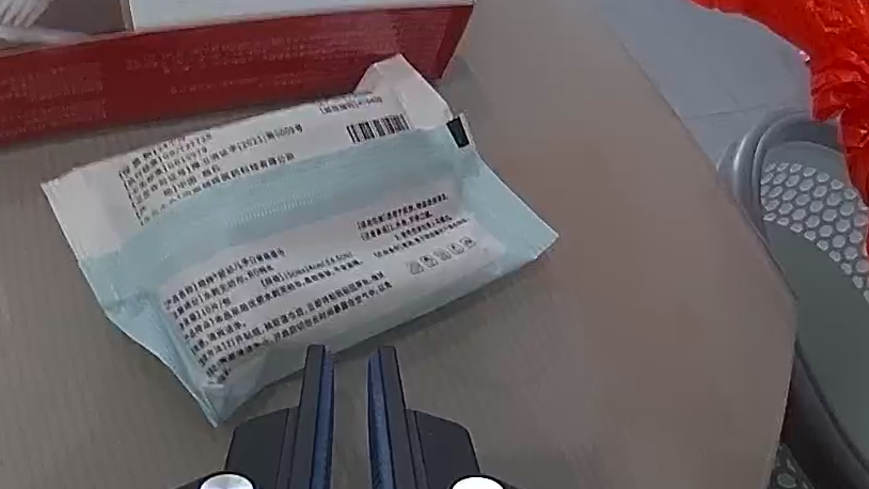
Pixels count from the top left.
<question>Is the measured width of the pale blue wipes pack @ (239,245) above 10 centimeters?</question>
<answer>Nope.</answer>
<question>In which horizontal direction must the pale blue wipes pack be translated to be centred in the frame?</question>
<answer>right</answer>
